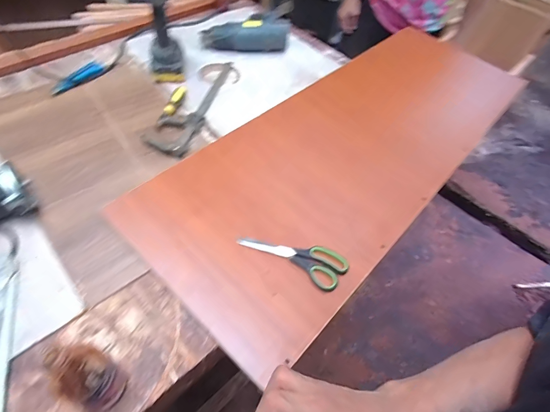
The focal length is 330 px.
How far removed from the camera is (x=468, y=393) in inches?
12.72

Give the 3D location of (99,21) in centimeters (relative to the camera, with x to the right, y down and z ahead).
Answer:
(-85.0, -89.5, 160.4)

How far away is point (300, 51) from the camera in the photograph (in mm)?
1007

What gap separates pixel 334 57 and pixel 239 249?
2.418ft

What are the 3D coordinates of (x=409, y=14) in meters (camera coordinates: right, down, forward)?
(0.541, -0.768, 1.329)

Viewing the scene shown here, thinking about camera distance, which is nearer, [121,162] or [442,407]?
[442,407]

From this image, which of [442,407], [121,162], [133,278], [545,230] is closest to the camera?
[442,407]

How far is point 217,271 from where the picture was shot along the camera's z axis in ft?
1.783

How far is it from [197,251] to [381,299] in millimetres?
1120

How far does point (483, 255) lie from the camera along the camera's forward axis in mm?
1703

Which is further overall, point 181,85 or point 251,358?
point 181,85

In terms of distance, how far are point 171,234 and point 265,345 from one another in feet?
0.797

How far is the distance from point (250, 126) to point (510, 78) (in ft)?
3.044

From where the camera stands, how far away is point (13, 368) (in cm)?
45.3

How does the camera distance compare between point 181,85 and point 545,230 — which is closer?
point 181,85

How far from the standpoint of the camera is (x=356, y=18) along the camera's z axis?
1401 mm

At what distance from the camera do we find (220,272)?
54.3 centimetres

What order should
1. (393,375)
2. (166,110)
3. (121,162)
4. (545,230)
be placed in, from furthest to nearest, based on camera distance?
(545,230)
(393,375)
(166,110)
(121,162)

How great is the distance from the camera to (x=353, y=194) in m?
0.695

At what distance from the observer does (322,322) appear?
0.516 metres

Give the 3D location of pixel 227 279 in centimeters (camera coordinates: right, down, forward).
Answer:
(-7.7, 12.0, 53.7)

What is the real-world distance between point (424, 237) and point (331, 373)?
865mm

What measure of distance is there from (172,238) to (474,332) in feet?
4.673
